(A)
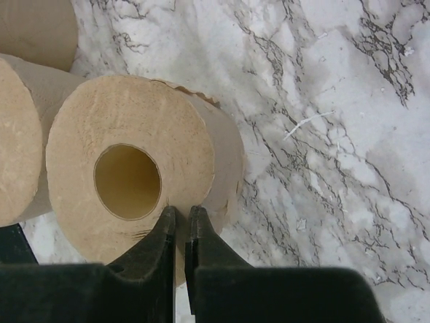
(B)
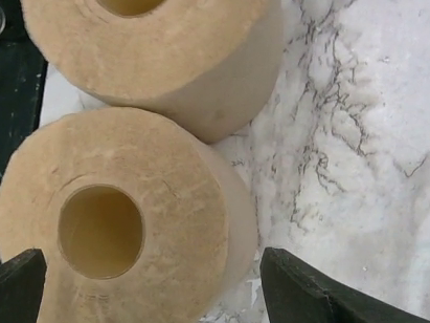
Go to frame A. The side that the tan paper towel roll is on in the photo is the left.
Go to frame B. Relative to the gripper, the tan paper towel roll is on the left.
